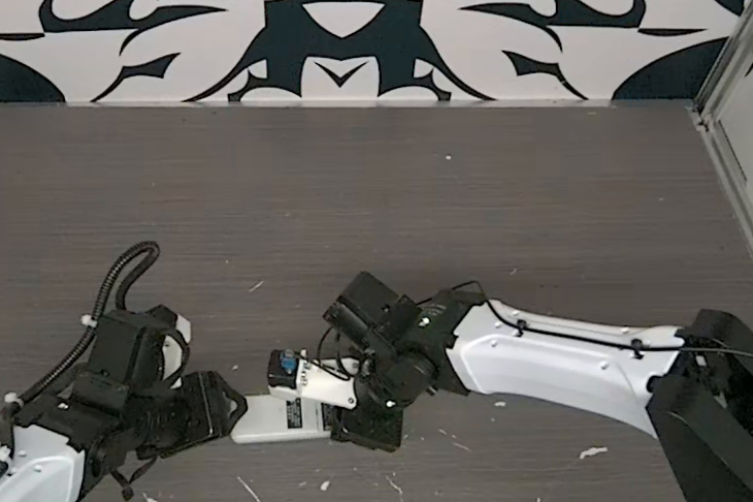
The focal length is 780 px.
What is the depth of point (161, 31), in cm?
116.9
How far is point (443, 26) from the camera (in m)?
1.168
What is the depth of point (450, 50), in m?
1.199
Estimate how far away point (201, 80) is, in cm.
124.0
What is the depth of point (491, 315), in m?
0.633
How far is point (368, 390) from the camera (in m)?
0.765
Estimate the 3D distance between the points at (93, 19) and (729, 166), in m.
1.000
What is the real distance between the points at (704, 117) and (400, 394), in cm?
81.1
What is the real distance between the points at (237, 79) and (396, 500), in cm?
66.8
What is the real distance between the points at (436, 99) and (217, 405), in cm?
68.1
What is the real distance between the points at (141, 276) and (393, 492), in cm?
36.9
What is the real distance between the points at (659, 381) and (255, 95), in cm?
86.2
